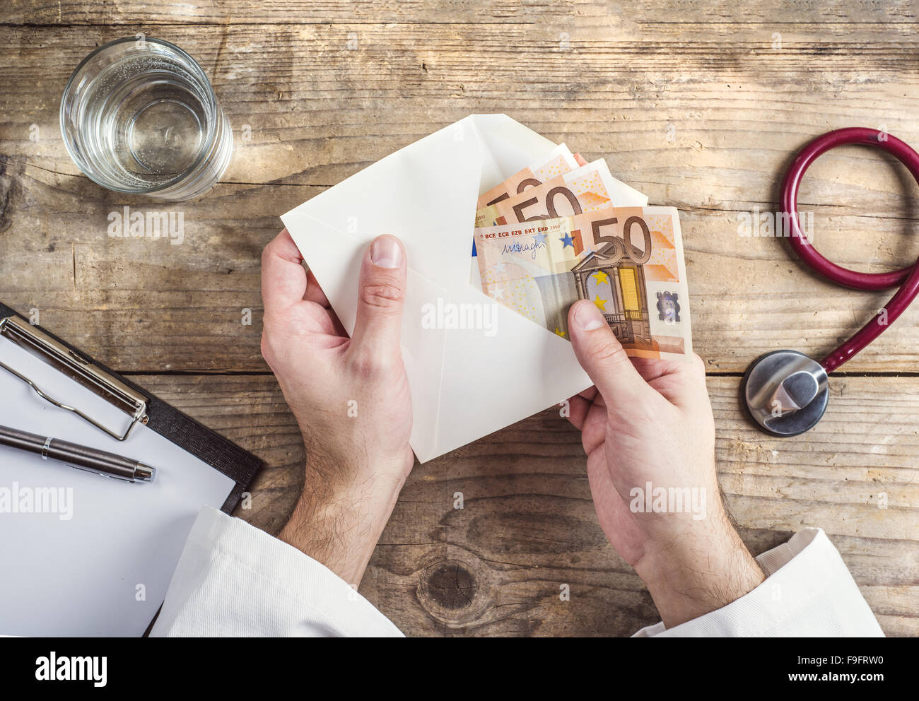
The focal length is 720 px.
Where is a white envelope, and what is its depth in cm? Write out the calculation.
Location: (441, 280)
Endpoints: (397, 150), (496, 429)
Span in the image = sqrt((496 - 397)**2 + (429 - 150)**2) = 296 px
True span ~ 15.4 cm
Distance from the camera = focal length * true span / span in the image = 720 * 15.4 / 296 = 37.5 cm
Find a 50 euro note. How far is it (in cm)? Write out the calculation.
Location: (596, 275)
Endpoints: (477, 247), (688, 295)
Span in the image = sqrt((688 - 477)**2 + (295 - 247)**2) = 216 px
True span ~ 11.0 cm
Distance from the camera = focal length * true span / span in the image = 720 * 11.0 / 216 = 36.7 cm
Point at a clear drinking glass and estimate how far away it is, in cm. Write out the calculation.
Location: (145, 120)
Endpoints: (75, 71), (223, 174)
Span in the image = sqrt((223 - 75)**2 + (174 - 71)**2) = 180 px
True span ~ 9.7 cm
Distance from the camera = focal length * true span / span in the image = 720 * 9.7 / 180 = 38.8 cm
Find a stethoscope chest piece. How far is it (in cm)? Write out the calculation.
Location: (786, 392)
Endpoints: (747, 370), (823, 413)
Span in the image = sqrt((823 - 747)**2 + (413 - 370)**2) = 87 px
True span ~ 4.7 cm
Distance from the camera = focal length * true span / span in the image = 720 * 4.7 / 87 = 38.9 cm
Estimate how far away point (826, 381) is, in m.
0.39
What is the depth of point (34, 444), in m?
0.38
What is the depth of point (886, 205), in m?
0.41
